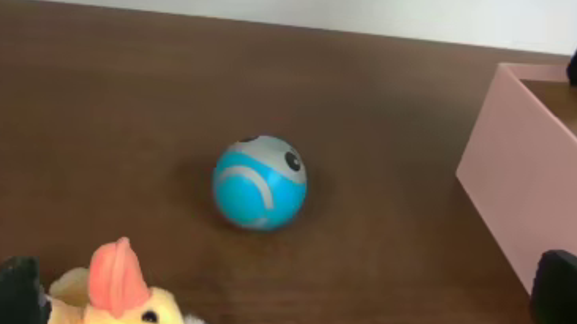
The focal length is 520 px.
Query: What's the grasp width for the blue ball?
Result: 2.2 inches
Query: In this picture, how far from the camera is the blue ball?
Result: 11.7 inches
